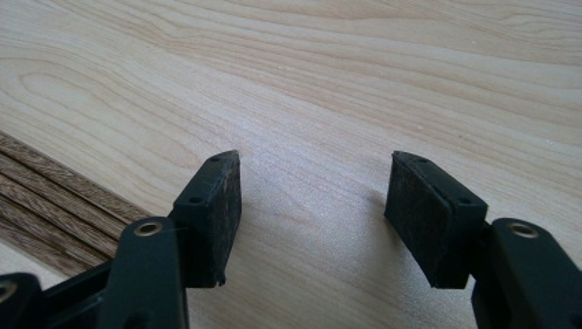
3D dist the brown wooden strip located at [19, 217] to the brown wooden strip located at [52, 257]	22 millimetres
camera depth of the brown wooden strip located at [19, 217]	106 millimetres
